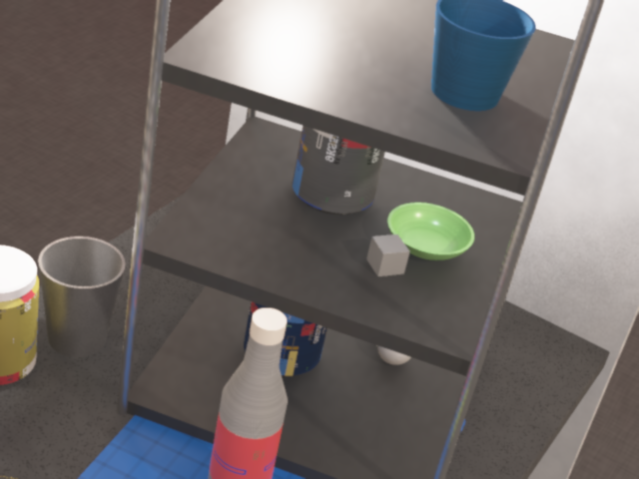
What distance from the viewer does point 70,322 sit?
1.24 metres

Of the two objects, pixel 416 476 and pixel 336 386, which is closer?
pixel 416 476

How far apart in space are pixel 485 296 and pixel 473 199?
17.3 centimetres

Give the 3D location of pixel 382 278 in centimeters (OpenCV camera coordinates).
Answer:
(6.1, 3.8, 112.7)

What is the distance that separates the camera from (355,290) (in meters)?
1.10

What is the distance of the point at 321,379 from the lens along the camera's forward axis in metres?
1.29

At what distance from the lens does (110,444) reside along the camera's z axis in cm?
118.3

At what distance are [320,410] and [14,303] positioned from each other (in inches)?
13.25

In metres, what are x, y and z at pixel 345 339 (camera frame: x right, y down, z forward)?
(0.030, 0.115, 1.353)

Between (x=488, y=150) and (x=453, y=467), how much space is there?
0.42m

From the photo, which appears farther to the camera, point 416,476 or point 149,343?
point 149,343

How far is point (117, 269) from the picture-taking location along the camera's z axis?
1.27m

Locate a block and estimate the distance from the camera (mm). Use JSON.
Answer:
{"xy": [387, 254], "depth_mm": 1115}

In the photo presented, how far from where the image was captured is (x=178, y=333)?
1312 millimetres

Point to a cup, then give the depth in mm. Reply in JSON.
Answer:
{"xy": [477, 57], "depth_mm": 973}

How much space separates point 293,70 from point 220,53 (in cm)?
6.5

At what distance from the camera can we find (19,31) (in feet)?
10.85

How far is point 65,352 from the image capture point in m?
1.28

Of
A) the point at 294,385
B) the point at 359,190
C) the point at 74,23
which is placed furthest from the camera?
the point at 74,23
